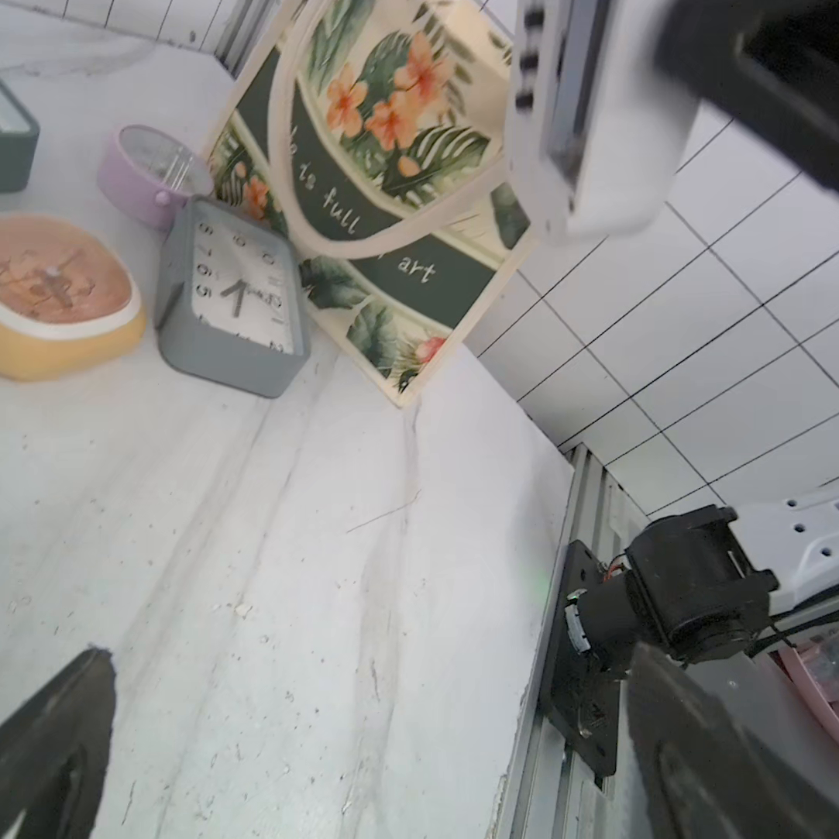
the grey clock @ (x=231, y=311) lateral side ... Left.
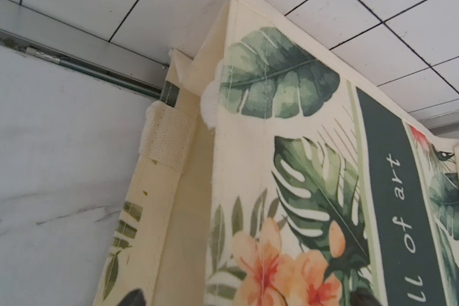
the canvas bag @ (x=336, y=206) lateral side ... Right.
